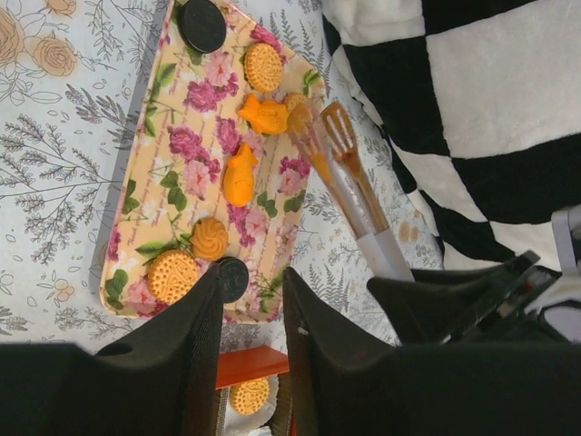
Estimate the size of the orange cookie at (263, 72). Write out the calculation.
Real size ≈ 4.9 cm
Edges: (263, 43), (263, 92)
Size in the image = 92 − 43 = 49 px
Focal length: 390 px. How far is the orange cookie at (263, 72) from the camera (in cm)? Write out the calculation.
Depth = focal length × real size ÷ size in the image = 390 × 4.9 ÷ 49 = 39.0 cm
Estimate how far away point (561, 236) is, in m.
0.240
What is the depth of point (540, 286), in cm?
26.5
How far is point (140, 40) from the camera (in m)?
0.322
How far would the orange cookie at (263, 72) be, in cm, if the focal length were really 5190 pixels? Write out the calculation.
Depth = focal length × real size ÷ size in the image = 5190 × 4.9 ÷ 49 = 519.0 cm
